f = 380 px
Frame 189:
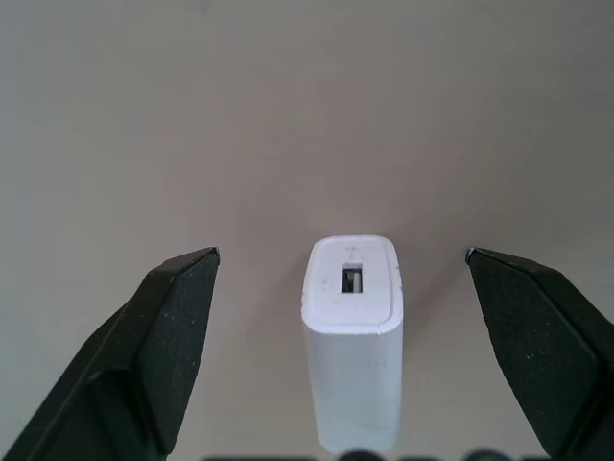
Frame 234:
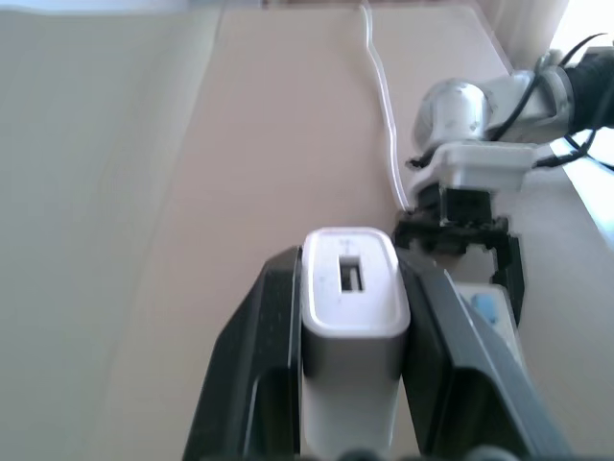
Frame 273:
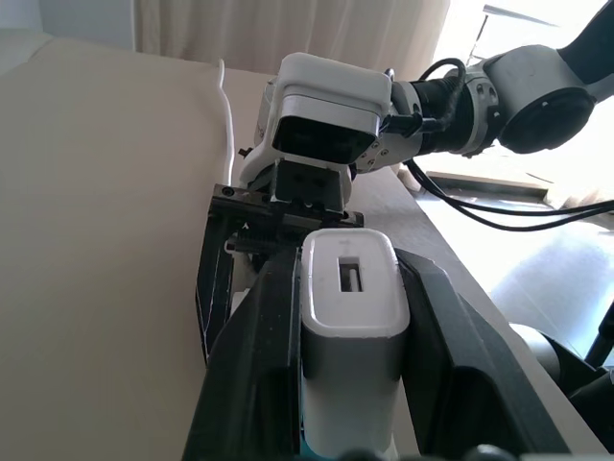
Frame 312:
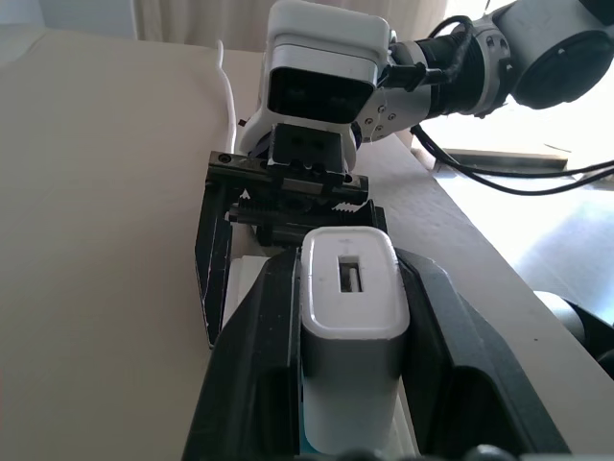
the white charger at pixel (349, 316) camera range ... 75 mm
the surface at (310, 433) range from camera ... 92 mm
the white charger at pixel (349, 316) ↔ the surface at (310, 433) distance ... 38 mm
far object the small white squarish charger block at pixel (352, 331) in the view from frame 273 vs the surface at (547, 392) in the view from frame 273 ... The surface at (547, 392) in the view from frame 273
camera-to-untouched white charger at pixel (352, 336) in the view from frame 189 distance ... 83 mm
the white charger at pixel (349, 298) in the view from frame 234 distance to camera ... 76 mm
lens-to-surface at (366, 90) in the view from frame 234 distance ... 461 mm
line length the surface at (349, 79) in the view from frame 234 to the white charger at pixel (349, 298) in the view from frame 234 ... 455 mm
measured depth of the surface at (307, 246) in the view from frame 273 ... 96 mm
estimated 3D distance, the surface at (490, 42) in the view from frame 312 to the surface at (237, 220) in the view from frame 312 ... 211 mm
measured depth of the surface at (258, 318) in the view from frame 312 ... 68 mm
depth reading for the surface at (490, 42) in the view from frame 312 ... 254 mm
